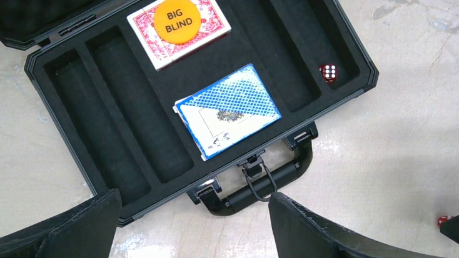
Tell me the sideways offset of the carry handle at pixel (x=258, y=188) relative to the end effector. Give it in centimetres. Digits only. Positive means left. -6.7
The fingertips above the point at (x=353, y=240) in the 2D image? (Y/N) Y.
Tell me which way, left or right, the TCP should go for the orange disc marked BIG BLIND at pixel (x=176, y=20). left
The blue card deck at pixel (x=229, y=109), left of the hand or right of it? right
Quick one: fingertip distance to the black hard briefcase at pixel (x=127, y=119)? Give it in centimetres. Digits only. 17.9
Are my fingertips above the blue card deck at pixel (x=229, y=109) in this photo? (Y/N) N.
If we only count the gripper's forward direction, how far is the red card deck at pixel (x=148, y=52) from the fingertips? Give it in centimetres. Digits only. 18.4
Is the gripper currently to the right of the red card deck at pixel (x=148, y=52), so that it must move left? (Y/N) Y.
